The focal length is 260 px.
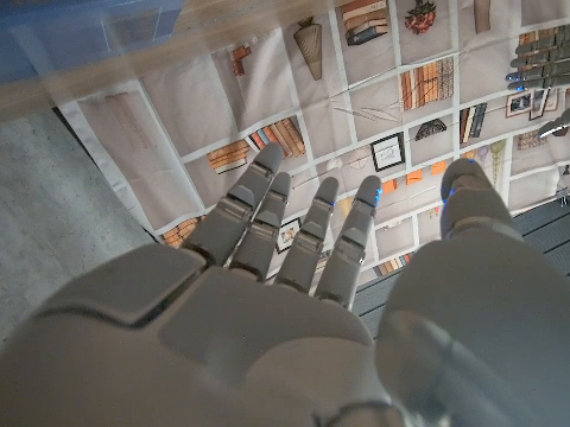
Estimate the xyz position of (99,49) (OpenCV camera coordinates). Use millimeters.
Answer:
(-201, -166, 315)

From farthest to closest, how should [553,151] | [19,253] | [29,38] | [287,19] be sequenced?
1. [553,151]
2. [287,19]
3. [19,253]
4. [29,38]

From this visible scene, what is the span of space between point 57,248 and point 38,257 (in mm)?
57

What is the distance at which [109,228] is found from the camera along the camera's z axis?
0.856 metres

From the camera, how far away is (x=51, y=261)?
61.5cm

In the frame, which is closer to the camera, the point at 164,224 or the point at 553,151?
the point at 164,224

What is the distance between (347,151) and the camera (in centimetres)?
83.7

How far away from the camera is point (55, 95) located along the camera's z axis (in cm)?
56.8

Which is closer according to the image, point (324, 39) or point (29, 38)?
point (29, 38)

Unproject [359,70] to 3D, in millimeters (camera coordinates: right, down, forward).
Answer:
(217, -379, 757)

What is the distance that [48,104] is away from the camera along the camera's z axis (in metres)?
0.629

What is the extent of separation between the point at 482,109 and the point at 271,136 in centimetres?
71.1

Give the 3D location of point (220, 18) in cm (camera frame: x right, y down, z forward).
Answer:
(-10.1, -28.9, 44.5)

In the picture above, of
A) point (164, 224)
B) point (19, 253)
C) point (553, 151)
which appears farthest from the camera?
point (553, 151)

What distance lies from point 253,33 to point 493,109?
0.804 m

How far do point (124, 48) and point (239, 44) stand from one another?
41.5 centimetres

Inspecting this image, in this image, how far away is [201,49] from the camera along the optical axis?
615mm

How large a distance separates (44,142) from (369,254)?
1024 millimetres

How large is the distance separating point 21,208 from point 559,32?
102.5 cm

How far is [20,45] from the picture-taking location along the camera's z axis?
0.805ft

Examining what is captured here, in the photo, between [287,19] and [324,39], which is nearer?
[287,19]

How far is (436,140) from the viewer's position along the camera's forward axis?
2.821 ft

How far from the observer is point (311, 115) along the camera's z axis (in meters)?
0.784
